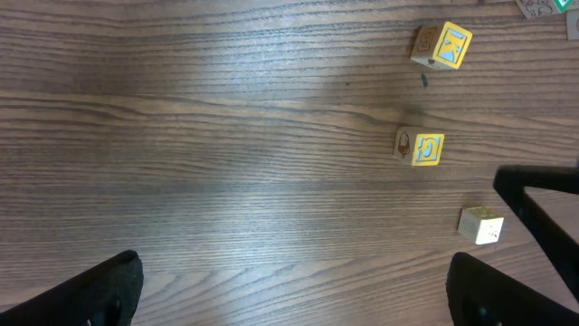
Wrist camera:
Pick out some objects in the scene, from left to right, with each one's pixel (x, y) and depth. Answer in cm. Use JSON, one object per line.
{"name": "wooden alphabet block", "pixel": [413, 146], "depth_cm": 26.6}
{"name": "wooden alphabet block", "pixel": [445, 45], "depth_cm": 23.6}
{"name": "wooden alphabet block", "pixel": [480, 225], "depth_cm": 31.6}

